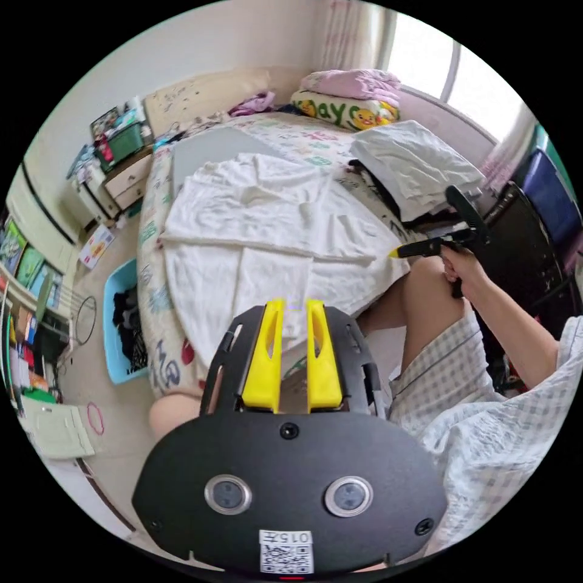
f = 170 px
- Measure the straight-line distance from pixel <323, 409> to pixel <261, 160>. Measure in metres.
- Looks like 0.773 metres.
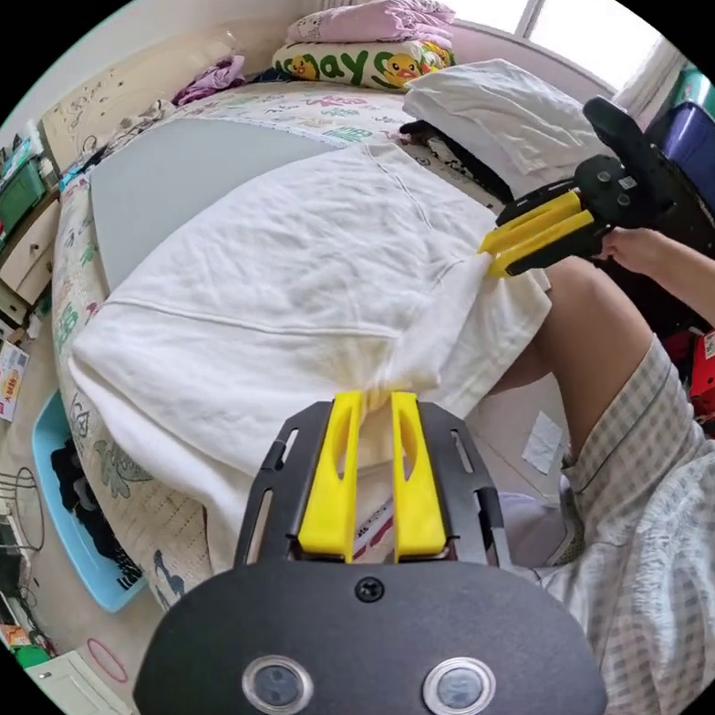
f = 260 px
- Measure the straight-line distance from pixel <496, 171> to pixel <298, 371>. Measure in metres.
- Looks like 0.518 metres.
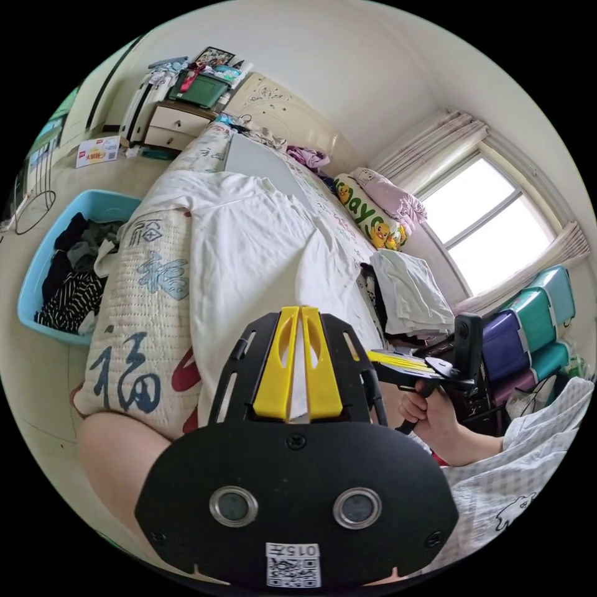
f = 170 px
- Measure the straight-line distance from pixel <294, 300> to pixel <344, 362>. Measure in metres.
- Looks like 0.301 metres.
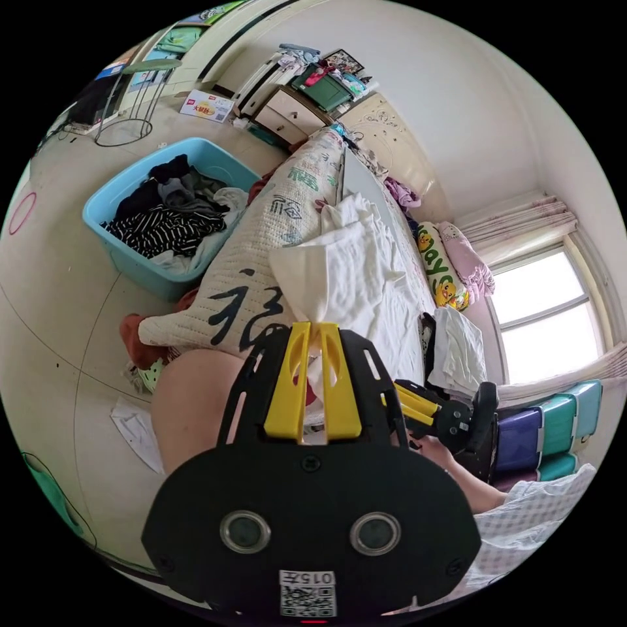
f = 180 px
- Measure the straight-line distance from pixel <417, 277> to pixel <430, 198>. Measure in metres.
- Looks like 1.668 metres.
